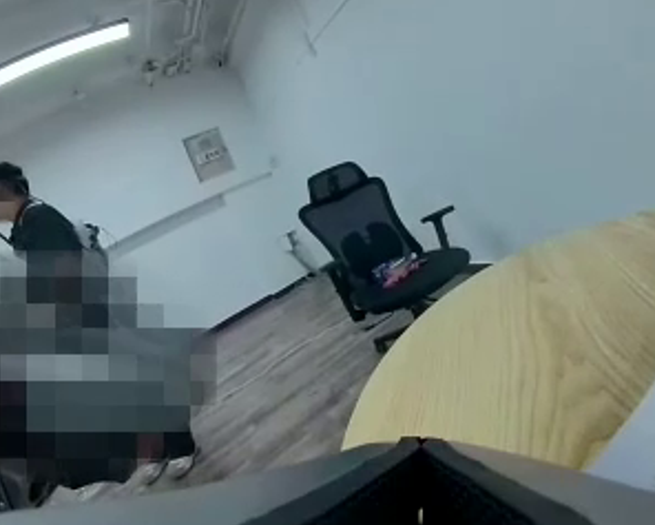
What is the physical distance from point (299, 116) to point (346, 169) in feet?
5.469

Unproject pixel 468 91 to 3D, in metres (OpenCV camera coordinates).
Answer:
(0.724, -0.957, 1.621)

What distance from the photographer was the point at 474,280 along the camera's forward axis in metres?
0.422

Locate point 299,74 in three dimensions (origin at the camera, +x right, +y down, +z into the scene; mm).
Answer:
(-312, -1697, 2915)

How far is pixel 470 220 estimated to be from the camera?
2.042 meters

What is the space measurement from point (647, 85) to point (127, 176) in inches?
177.18

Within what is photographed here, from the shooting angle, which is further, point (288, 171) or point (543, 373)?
point (288, 171)

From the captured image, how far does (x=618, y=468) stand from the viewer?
0.343ft

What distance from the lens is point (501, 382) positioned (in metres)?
0.231

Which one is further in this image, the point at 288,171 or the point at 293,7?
the point at 288,171

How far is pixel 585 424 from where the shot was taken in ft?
0.501

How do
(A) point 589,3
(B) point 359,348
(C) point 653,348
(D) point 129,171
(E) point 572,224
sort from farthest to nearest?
(D) point 129,171 > (B) point 359,348 > (E) point 572,224 > (A) point 589,3 > (C) point 653,348

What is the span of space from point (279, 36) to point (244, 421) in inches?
124.77

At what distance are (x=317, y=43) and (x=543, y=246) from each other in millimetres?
2757

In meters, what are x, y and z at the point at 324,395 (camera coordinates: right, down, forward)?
(-0.038, 0.704, 1.734)

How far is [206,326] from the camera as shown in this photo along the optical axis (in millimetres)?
4117

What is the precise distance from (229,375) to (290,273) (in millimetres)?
2018

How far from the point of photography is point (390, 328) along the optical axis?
209.2 cm

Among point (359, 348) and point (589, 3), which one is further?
point (359, 348)

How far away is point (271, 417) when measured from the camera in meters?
1.786

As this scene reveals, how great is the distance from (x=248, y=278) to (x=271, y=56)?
2.524m

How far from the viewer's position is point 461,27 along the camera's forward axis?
1465 millimetres

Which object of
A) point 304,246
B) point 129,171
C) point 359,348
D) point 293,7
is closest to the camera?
point 359,348
